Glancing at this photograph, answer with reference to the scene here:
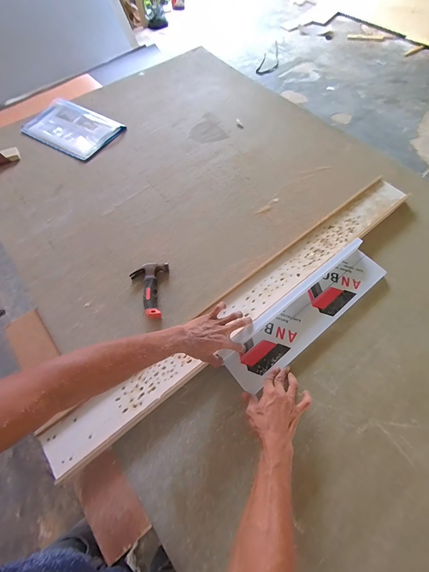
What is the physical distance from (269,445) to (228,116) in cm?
111.6

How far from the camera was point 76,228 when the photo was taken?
818mm

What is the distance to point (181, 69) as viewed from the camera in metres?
1.195

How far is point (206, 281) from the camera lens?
0.722 metres

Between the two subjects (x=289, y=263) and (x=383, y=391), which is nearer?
(x=383, y=391)

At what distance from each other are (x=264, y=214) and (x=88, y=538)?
0.895 m

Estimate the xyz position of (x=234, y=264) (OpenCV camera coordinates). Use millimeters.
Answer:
(58, -59, 744)

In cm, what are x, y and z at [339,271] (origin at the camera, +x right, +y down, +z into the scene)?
(33.6, -3.9, 70.9)

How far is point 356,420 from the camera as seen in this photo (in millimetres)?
564

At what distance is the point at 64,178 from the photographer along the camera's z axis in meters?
0.890

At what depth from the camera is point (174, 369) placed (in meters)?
0.605

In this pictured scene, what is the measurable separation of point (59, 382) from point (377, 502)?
0.601 m

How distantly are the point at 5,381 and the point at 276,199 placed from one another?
809 millimetres

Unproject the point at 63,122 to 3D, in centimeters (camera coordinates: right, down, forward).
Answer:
(-63.2, -68.2, 110.4)

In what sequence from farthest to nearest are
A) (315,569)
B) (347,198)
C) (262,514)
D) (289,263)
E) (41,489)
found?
1. (41,489)
2. (347,198)
3. (289,263)
4. (315,569)
5. (262,514)

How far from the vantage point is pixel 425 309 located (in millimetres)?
671

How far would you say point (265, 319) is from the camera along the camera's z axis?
0.621m

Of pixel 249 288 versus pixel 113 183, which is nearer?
pixel 249 288

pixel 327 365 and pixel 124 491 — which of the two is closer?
pixel 124 491

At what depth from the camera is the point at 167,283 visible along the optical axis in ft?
2.389

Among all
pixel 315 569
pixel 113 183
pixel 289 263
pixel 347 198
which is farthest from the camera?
pixel 113 183

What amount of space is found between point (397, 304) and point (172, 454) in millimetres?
641

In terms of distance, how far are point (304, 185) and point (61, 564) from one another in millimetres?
1008
